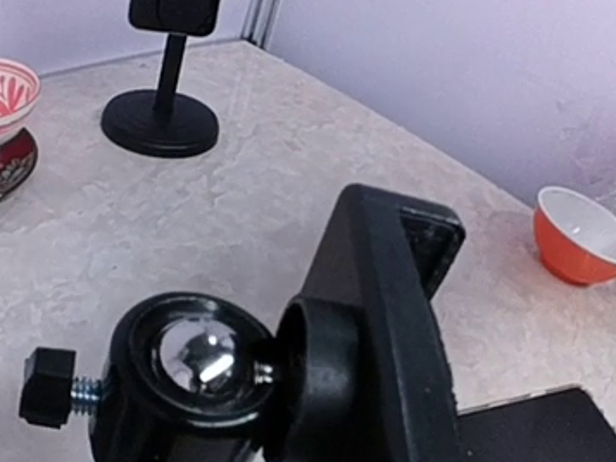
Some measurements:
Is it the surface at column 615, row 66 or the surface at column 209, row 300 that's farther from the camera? surface at column 615, row 66
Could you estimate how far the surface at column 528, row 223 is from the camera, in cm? 62.5
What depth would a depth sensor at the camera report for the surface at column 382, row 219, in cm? 10.2
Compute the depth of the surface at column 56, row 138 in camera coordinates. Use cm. 50.9
